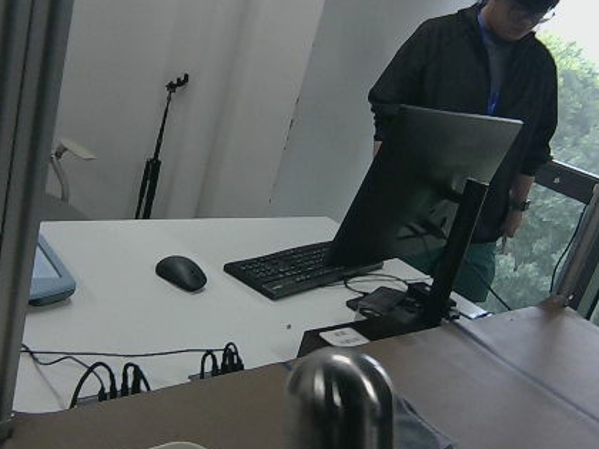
**Question:** Is it the case that pixel [414, 359] is closer to the camera than pixel [418, 213]?
A) Yes
B) No
**Answer:** A

**Question:** Measure how far pixel [140, 332] and pixel [305, 342] are from each other.
A) 50cm
B) 94cm
C) 27cm
D) 176cm
**Answer:** C

**Question:** Please tell me the depth of pixel [191, 406] as seen from the camera.
A) 297cm
B) 75cm
C) 149cm
**Answer:** B

**Question:** In terms of depth, which comes first from the camera: pixel [303, 384] or pixel [305, 342]?
A) pixel [303, 384]
B) pixel [305, 342]
**Answer:** A

**Question:** Range to pixel [140, 332]?
A) 50cm
B) 108cm
**Answer:** B

**Question:** How far into the scene is pixel [124, 284], counting from the camera?
A) 234cm
B) 63cm
C) 33cm
D) 121cm
**Answer:** D

**Question:** So how far is pixel [191, 406] from pixel [303, 384]?
A) 210cm
B) 38cm
C) 118cm
D) 67cm
**Answer:** D

